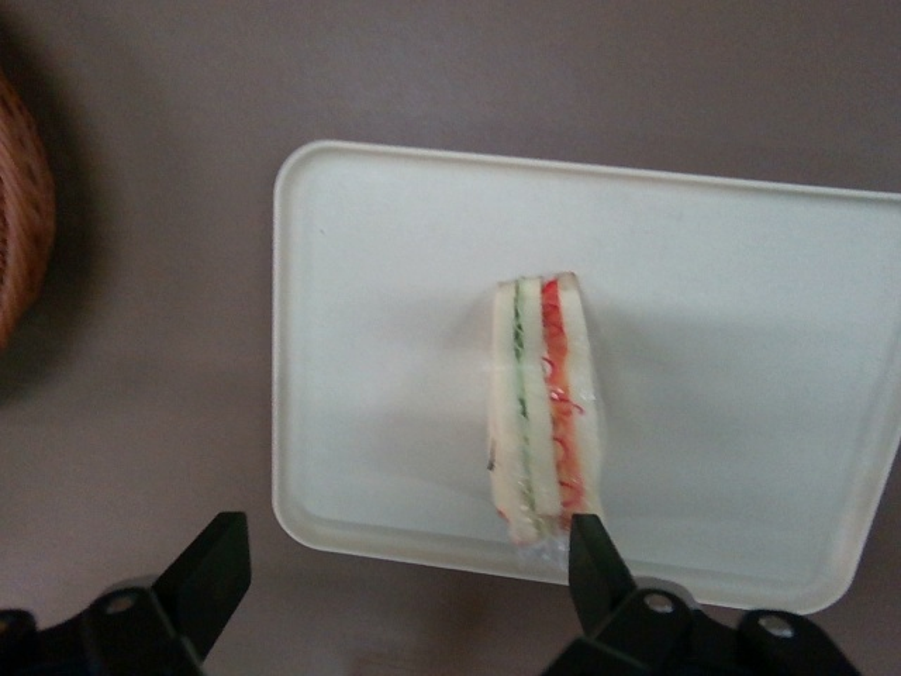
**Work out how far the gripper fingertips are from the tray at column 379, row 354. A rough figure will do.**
8 inches

